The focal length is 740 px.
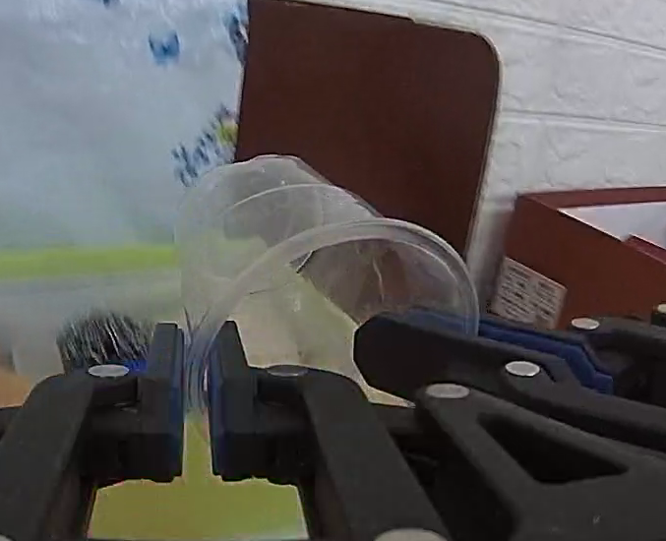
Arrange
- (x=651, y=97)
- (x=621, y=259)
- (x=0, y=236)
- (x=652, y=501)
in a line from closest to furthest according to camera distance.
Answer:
(x=652, y=501), (x=0, y=236), (x=621, y=259), (x=651, y=97)

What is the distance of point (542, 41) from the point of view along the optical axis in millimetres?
564

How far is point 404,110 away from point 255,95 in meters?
0.114

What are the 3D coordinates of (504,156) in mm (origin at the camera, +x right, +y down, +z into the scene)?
(143, -89, 589)

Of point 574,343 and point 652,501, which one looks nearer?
point 652,501

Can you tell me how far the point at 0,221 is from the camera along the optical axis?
0.377 m

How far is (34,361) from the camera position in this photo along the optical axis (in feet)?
1.317

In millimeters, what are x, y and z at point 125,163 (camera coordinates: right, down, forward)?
(-118, -60, 401)

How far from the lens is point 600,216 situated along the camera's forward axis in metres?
0.670

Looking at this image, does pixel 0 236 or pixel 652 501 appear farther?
pixel 0 236

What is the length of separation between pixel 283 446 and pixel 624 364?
0.101 meters

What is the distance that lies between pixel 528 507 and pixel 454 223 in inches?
19.23

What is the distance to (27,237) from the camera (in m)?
0.388

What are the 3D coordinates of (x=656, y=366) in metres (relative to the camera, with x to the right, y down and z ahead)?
(0.079, 0.025, 0.165)

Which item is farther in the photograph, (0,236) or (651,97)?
(651,97)

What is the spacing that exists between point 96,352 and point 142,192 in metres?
0.119

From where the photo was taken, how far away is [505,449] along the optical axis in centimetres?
9.3

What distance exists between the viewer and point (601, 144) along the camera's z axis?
0.652m

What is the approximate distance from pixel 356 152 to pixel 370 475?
0.415m

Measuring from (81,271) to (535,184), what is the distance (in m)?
0.400

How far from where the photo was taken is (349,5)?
1.491 feet

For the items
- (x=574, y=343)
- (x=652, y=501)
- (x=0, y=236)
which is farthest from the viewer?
(x=0, y=236)

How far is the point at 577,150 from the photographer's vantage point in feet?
2.094
